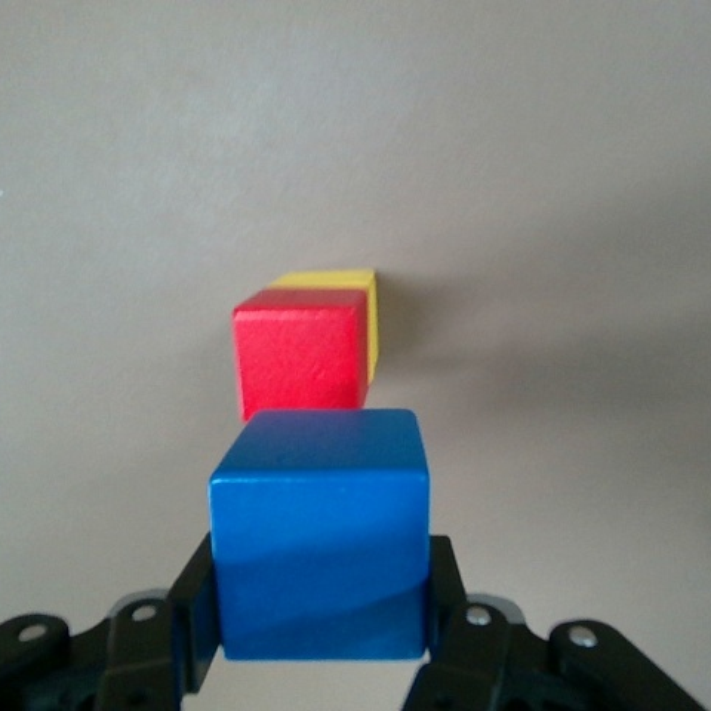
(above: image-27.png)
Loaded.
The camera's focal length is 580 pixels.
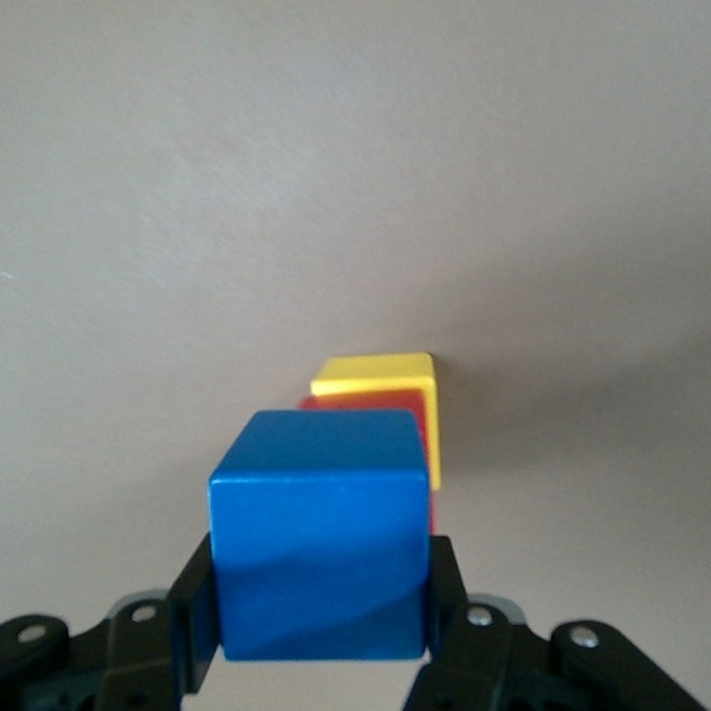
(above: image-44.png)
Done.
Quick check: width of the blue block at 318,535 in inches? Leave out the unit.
2.0

